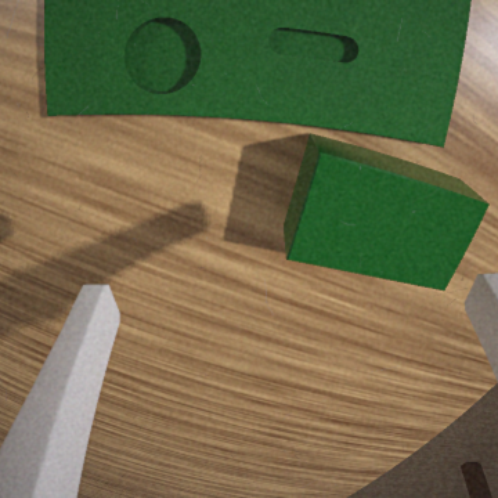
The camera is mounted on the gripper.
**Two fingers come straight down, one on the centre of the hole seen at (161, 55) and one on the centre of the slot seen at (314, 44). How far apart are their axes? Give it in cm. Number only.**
5.9

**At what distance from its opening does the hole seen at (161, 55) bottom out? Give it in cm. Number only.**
0.8

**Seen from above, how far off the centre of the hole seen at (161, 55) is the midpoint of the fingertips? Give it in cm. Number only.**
7.2

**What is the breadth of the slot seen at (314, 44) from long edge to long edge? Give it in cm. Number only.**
1.1

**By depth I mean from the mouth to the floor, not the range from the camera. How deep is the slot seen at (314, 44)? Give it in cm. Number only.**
0.5

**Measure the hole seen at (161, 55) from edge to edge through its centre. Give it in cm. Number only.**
3.2

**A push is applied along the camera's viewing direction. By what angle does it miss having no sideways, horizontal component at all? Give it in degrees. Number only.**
31

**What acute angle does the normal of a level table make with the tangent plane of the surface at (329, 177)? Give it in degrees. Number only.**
90

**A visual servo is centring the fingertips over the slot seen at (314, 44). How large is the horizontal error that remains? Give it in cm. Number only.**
5.7

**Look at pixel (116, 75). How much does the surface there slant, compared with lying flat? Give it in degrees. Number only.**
0

